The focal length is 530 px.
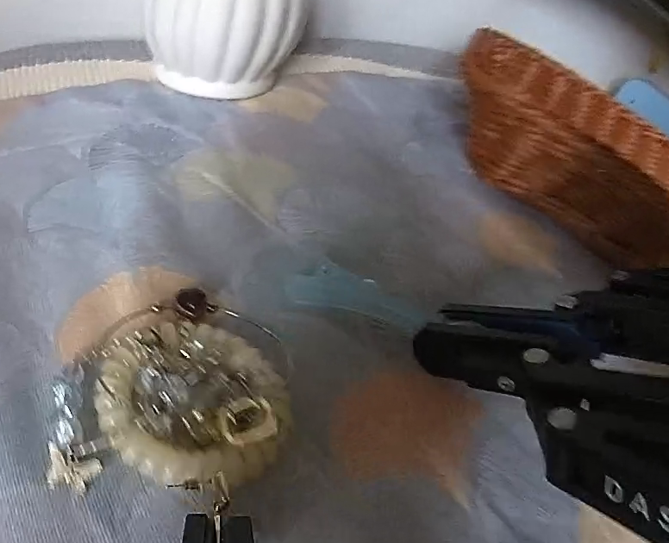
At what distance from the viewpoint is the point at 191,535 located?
9.5 cm

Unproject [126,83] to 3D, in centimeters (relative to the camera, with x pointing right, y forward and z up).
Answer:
(-11.0, 27.2, 11.1)

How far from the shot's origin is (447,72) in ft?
1.395

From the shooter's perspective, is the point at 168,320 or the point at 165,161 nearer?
the point at 168,320

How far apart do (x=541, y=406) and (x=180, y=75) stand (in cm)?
24.7

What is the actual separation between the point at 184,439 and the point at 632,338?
0.140 meters

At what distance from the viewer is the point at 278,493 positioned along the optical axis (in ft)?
0.438

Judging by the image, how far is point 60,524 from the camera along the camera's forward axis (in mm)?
108

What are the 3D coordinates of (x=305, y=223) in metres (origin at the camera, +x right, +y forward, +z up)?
(-0.012, 0.223, 0.020)

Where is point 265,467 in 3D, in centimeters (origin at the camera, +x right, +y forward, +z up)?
(-1.8, 13.8, -5.4)

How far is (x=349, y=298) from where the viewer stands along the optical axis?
0.649ft

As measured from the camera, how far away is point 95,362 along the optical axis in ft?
0.467

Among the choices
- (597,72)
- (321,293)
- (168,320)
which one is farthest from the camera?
(597,72)

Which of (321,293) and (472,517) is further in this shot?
(321,293)

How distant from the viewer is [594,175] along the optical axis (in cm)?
25.1

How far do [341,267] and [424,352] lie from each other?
0.170 ft

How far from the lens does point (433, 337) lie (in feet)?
0.560

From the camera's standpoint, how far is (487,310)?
17.3 cm

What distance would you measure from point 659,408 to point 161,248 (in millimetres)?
168

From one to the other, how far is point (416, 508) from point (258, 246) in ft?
0.369

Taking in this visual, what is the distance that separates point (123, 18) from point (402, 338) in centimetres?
27.9

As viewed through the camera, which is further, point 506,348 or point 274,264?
point 274,264

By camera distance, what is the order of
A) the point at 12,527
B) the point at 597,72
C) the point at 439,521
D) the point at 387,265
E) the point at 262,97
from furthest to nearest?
1. the point at 597,72
2. the point at 262,97
3. the point at 387,265
4. the point at 439,521
5. the point at 12,527
